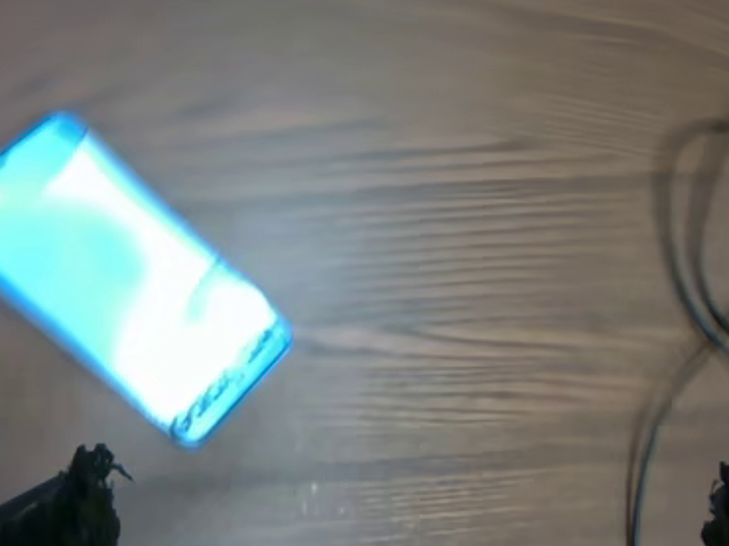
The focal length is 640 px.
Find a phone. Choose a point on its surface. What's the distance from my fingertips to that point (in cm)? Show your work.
Where the fingertips would meet: pixel (414, 503), depth ≈ 9.5 cm
Phone: pixel (58, 227), depth ≈ 29.4 cm
Ahead = object depth − fingertip depth = 29.4 − 9.5 = 19.9 cm
Right of the fingertips ≈ -16.7 cm
Down from the fingertips ≈ -5.6 cm
Straight-line distance = √(ahead² + right² + down²) = √(19.9² + (-16.7)² + (-5.6)²) = 26.6 cm
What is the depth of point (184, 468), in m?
0.310
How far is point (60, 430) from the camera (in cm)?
29.1
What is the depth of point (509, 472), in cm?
38.1
